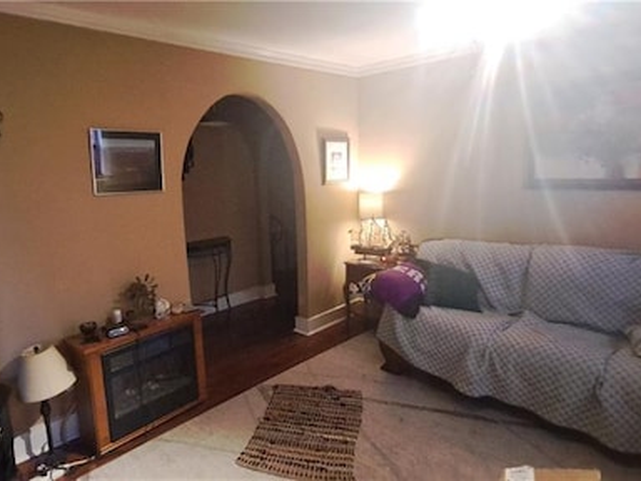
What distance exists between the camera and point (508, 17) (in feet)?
8.48

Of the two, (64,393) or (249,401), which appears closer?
(64,393)

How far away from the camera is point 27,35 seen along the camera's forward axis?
6.48 feet

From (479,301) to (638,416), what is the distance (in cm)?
109

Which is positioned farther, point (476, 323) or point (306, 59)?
point (306, 59)

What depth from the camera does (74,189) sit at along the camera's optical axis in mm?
2208

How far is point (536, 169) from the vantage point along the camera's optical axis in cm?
323

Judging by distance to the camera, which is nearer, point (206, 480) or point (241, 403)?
point (206, 480)

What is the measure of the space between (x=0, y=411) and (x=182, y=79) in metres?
2.05

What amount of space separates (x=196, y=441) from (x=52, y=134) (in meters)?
1.79

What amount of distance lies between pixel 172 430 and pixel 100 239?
1.15 meters

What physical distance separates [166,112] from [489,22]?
1975 millimetres

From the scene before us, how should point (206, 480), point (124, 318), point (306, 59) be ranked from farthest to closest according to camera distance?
1. point (306, 59)
2. point (124, 318)
3. point (206, 480)

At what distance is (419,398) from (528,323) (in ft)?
2.55

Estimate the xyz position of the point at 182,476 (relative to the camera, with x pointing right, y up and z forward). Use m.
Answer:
(-0.66, -1.13, 2.01)

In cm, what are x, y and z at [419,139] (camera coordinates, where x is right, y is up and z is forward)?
(80, 84, 375)

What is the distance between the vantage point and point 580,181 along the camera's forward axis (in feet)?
10.1

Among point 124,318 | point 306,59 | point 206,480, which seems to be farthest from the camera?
point 306,59

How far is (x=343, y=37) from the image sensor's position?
2.94m

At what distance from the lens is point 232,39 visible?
9.19ft

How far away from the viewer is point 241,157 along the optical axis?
179 inches

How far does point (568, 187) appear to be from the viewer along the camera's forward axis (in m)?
3.13

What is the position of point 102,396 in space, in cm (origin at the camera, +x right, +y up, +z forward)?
(-113, -81, 213)
